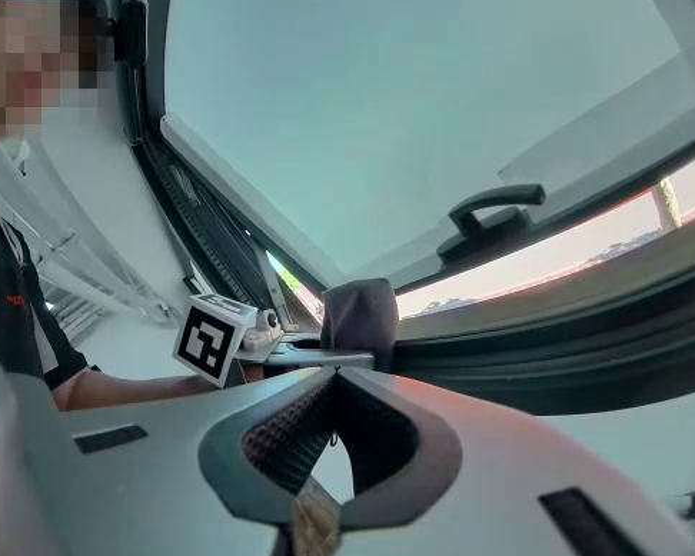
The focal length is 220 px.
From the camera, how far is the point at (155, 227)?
Its depth is about 926mm.
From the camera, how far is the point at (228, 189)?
It's about 476mm away.
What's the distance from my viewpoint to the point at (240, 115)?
Maybe 324mm.
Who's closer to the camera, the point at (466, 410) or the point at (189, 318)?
The point at (466, 410) sits closer.
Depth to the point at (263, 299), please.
The point at (263, 299) sits about 490mm away.
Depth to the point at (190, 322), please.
That's 179mm.
